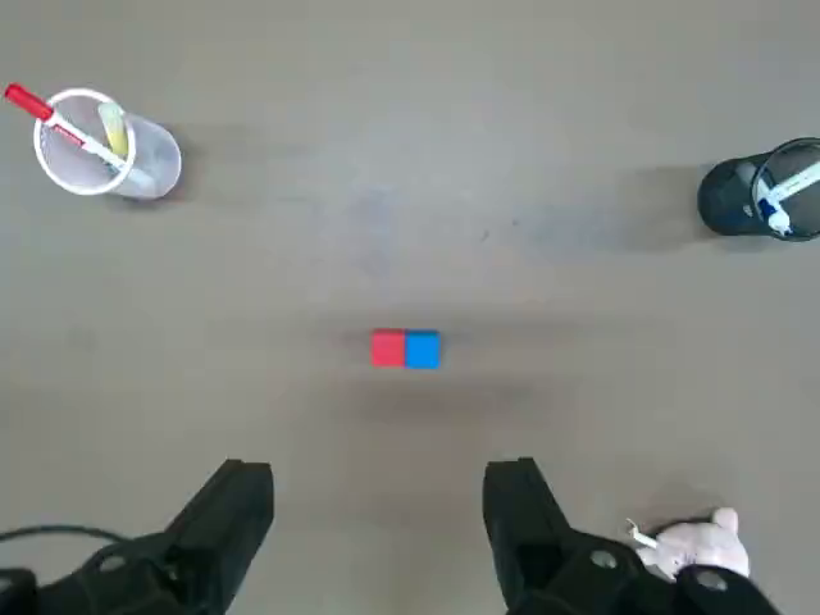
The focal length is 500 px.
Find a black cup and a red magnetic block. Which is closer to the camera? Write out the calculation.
Black cup: at (762, 206), depth: about 45.6 cm
Red magnetic block: at (390, 350), depth: about 52.2 cm
Comparison: 45.6 < 52.2
Closer: black cup
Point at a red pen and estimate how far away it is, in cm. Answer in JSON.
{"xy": [46, 121], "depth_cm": 42.8}
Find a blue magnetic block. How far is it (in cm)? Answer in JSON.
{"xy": [424, 350], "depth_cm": 52.2}
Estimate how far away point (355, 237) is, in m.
0.54
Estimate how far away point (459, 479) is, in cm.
57.7
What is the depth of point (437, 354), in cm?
52.2
